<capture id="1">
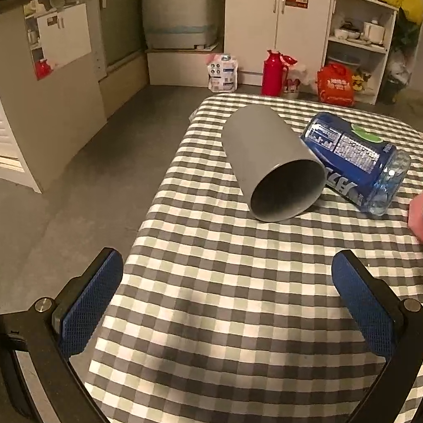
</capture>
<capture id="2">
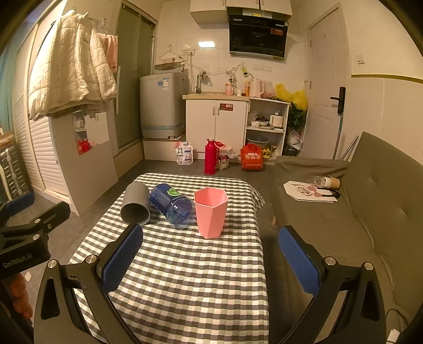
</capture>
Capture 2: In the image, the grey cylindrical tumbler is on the left.
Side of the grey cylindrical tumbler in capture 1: right.
